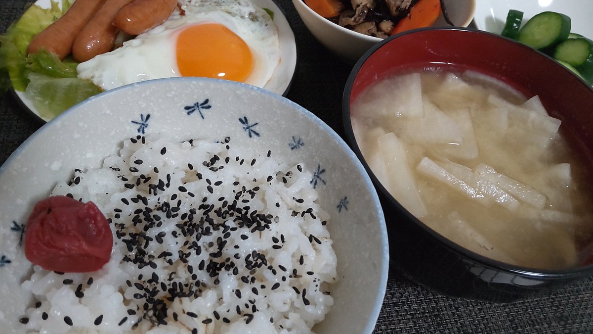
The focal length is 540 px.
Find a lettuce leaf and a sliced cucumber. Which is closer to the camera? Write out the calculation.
Lettuce leaf: at (57, 93), depth ≈ 24.0 cm
Sliced cucumber: at (545, 29), depth ≈ 29.1 cm
Compare the depths: 24.0 < 29.1
Answer: lettuce leaf
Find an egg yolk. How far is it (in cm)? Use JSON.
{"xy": [213, 53], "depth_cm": 26.8}
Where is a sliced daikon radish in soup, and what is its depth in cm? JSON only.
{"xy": [400, 174], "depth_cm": 20.8}
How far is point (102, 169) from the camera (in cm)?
19.4
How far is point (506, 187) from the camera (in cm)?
21.0
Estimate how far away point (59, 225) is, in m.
0.165
